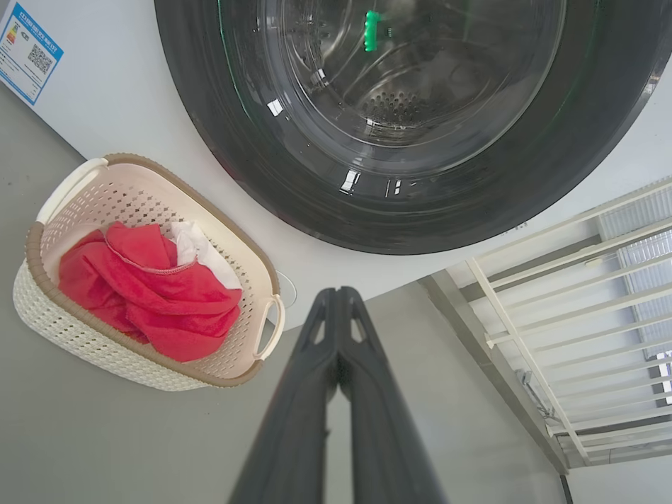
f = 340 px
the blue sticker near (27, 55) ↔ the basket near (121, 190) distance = 20.7 cm.
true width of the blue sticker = 7.8 cm.
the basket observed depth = 46.9 cm.
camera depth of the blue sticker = 42.3 cm.
